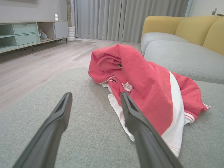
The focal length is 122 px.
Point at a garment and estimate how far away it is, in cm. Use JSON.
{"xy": [147, 88], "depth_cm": 20.1}
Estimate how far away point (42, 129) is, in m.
0.07
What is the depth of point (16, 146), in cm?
19.1
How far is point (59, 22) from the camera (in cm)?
240.8
